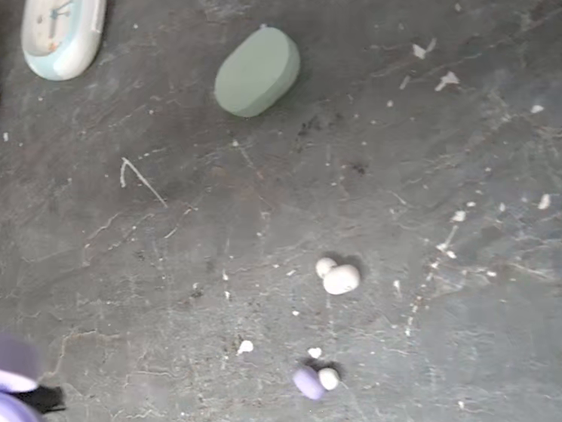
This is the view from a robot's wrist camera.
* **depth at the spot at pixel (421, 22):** 34.6 centimetres
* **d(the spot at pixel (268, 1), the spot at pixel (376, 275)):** 20.0 centimetres
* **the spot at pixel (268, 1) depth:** 39.6 centimetres
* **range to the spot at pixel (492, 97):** 32.3 centimetres
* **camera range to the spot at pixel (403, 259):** 33.1 centimetres
